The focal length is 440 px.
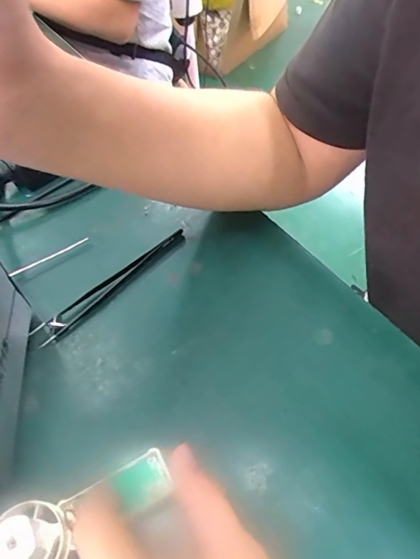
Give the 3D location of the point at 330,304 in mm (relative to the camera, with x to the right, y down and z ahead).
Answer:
(82, 17, 300)

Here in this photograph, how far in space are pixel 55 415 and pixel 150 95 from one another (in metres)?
0.201

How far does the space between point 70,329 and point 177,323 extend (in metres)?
0.074

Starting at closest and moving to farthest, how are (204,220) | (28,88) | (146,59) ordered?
1. (28,88)
2. (204,220)
3. (146,59)

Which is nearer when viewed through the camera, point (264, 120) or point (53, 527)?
point (53, 527)

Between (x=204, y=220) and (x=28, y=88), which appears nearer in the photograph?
(x=28, y=88)

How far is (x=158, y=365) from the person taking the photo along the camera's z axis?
28.6 cm

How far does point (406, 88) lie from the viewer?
0.257 metres

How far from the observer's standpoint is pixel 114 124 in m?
0.223

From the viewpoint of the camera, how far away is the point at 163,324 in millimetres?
306

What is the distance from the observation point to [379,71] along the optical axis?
0.862ft

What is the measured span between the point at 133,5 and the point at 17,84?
0.675 meters

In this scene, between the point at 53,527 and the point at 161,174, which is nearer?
the point at 53,527

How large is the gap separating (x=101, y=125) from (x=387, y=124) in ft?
0.590

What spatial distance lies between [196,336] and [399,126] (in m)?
0.186

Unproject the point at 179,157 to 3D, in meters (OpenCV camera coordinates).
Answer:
(-0.018, -0.074, 0.265)

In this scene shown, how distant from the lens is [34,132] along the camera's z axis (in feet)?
0.656

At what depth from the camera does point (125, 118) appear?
0.744 ft

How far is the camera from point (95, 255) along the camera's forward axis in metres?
0.369

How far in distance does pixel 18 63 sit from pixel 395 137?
8.74 inches

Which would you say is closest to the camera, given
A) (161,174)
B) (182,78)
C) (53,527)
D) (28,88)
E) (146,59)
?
(28,88)

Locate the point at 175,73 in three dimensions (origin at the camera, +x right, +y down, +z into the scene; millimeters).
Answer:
(-72, -426, 908)

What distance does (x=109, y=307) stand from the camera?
1.043 ft
